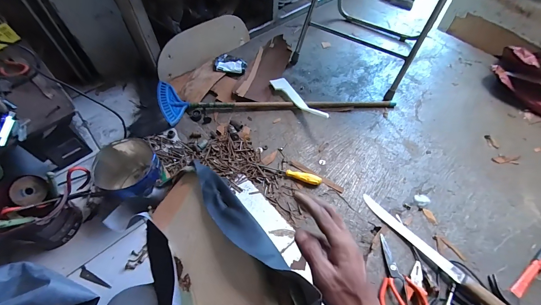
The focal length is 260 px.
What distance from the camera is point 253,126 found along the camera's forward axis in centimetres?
91.1

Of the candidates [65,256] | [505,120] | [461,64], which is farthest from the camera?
[461,64]

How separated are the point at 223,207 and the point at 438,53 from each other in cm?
121.7

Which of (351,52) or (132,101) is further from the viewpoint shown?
(351,52)

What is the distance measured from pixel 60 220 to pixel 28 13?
0.649 m

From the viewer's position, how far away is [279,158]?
0.840 metres

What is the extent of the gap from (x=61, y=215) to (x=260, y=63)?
2.699 ft

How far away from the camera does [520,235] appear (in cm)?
72.1

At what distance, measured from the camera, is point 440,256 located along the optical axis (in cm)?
67.7

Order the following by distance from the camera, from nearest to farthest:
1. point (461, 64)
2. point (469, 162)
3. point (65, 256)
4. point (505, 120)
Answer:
point (65, 256)
point (469, 162)
point (505, 120)
point (461, 64)

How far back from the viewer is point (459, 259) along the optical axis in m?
0.677

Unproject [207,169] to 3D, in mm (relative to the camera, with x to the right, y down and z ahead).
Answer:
(-104, 28, 424)

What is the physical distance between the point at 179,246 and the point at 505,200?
91.3 cm

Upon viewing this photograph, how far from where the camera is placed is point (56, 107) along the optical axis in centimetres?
60.2

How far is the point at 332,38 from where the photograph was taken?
115.2cm

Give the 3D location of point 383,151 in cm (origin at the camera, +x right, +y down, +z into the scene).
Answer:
(36.6, -0.4, 85.8)

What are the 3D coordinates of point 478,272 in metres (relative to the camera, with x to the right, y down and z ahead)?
(0.521, 0.299, 0.667)

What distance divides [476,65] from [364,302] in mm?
1199

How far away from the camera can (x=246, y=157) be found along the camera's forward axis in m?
0.832

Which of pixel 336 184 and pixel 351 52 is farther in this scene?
pixel 351 52

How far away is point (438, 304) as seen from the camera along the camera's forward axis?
62.3 centimetres

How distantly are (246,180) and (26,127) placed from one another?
535 mm

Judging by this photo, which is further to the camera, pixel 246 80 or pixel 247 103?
pixel 246 80
